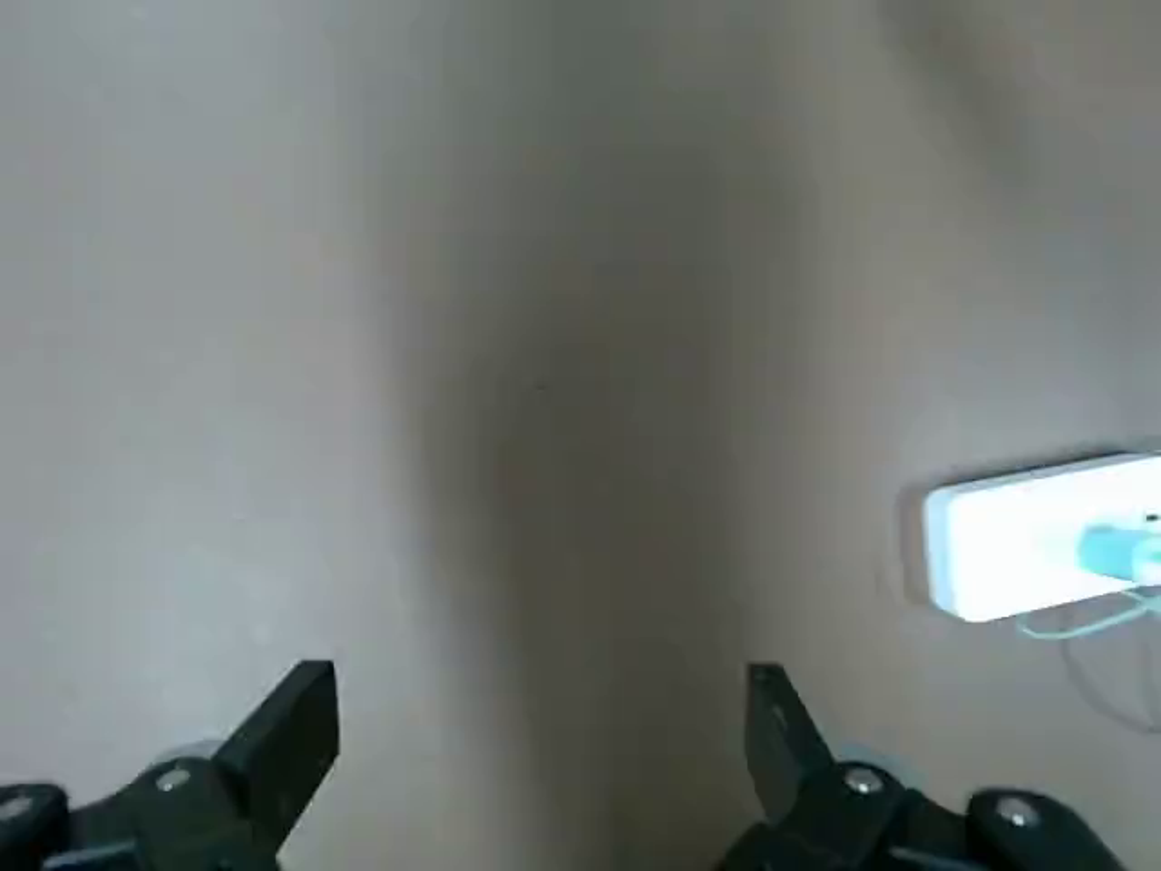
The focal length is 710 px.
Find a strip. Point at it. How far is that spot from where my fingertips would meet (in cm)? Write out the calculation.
Where the fingertips would meet: pixel (546, 674), depth ≈ 15.6 cm
Strip: pixel (1042, 538), depth ≈ 46.3 cm
Ahead = object depth − fingertip depth = 46.3 − 15.6 = 30.7 cm
Right of the fingertips ≈ 31.2 cm
Down from the fingertips ≈ 1.1 cm
Straight-line distance = √(ahead² + right² + down²) = √(30.7² + 31.2² + 1.1²) = 43.8 cm
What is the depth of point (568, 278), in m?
0.420
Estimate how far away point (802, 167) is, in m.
0.444
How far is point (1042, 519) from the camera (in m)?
0.462
